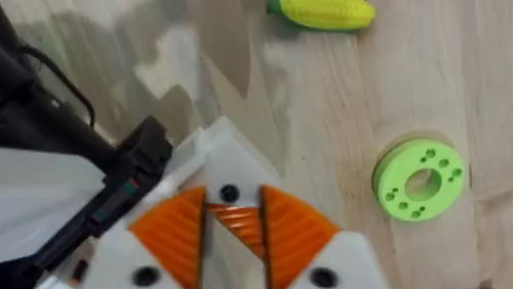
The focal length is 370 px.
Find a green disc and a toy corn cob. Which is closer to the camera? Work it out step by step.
Green disc: pixel (419, 174), depth ≈ 39.4 cm
Toy corn cob: pixel (347, 19), depth ≈ 31.0 cm
Depths: 31.0 < 39.4
Answer: toy corn cob
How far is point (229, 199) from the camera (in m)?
0.20
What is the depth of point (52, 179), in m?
0.16
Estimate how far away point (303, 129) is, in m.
0.37
